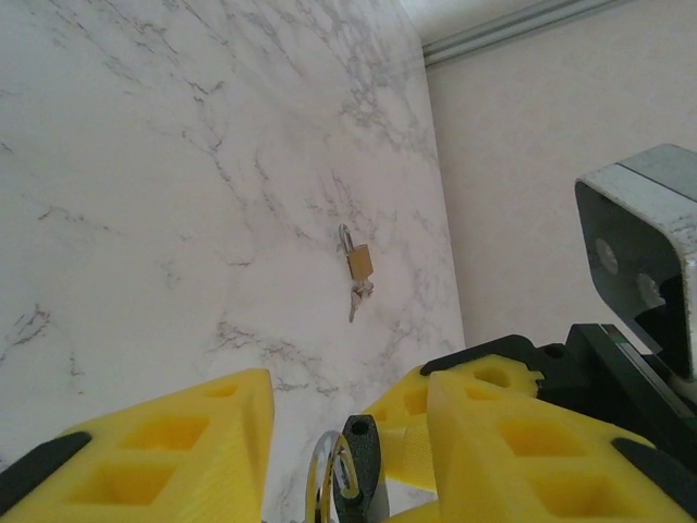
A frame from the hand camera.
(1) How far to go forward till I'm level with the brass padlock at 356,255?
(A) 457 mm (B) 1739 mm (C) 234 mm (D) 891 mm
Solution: C
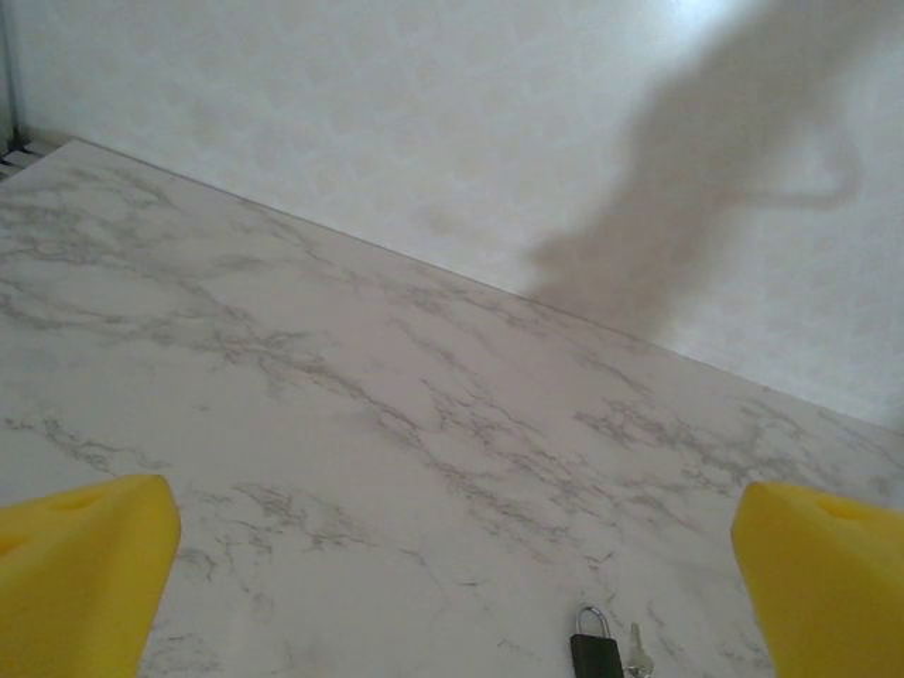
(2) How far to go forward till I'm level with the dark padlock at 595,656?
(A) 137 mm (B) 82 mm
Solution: A
